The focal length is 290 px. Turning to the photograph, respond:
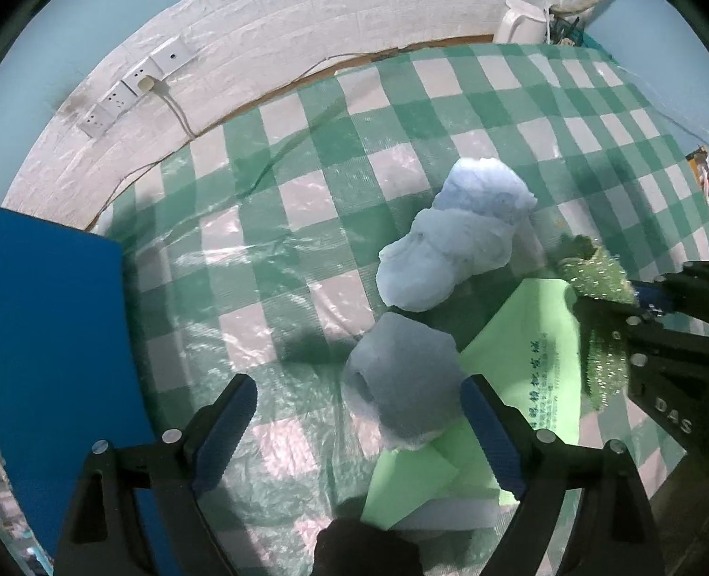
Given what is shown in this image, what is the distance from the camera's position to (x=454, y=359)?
0.12 metres

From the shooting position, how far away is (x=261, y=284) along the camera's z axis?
6.29 inches

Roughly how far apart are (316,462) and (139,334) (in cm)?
14.2

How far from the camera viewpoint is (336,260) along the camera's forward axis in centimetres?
16.0

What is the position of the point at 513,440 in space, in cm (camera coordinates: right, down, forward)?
(4.6, 4.3, 6.4)

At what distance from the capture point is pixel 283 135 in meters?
0.17

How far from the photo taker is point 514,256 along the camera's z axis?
15.2cm

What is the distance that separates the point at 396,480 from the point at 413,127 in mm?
213

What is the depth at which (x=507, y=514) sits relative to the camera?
111 mm

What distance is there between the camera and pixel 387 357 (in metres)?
0.12

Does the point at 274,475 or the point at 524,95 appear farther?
the point at 524,95

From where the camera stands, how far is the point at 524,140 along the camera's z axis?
159 mm

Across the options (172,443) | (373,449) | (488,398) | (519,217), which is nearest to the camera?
(172,443)

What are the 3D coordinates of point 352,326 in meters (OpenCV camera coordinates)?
(-0.001, 0.021, 0.153)

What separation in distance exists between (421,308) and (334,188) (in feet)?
0.29

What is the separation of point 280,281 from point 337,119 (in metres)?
0.11

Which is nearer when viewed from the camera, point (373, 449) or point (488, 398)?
point (488, 398)

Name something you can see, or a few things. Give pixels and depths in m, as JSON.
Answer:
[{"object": "checked tablecloth", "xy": [276, 207], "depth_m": 0.166}, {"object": "green paper", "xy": [532, 338], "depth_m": 0.141}]
